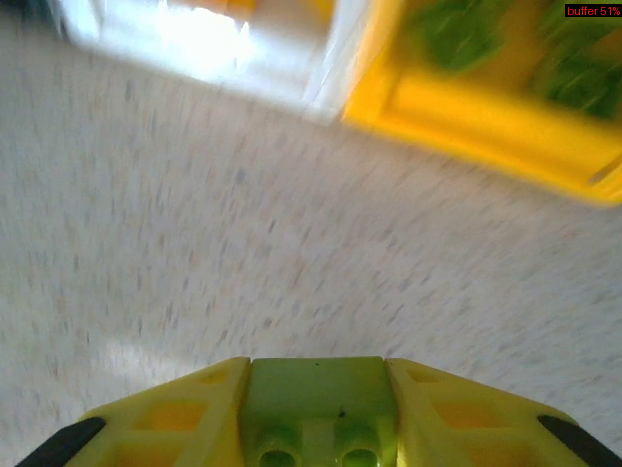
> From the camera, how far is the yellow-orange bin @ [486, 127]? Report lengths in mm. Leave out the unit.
146
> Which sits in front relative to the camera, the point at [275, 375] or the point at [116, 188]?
point at [275, 375]
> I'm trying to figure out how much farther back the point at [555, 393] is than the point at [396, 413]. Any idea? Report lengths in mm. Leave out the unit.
110
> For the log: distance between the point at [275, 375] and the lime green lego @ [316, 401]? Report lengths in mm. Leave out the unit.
12
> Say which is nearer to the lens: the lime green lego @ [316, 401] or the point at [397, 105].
lime green lego @ [316, 401]
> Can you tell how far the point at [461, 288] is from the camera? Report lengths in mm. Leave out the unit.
186
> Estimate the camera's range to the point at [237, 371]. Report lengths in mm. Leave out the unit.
82
